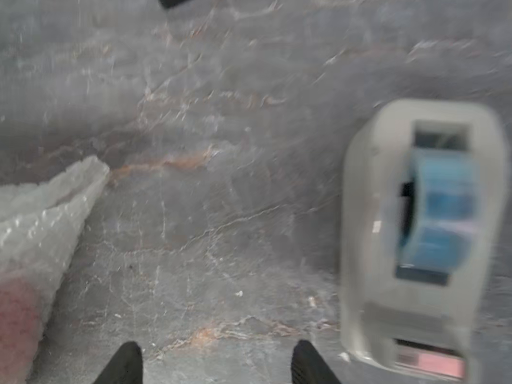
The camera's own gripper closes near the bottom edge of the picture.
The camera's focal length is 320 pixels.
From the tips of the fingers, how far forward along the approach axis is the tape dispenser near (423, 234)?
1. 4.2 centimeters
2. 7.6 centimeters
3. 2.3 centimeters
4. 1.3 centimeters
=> 1.
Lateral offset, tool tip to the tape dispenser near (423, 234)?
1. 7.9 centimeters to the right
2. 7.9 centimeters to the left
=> 1.
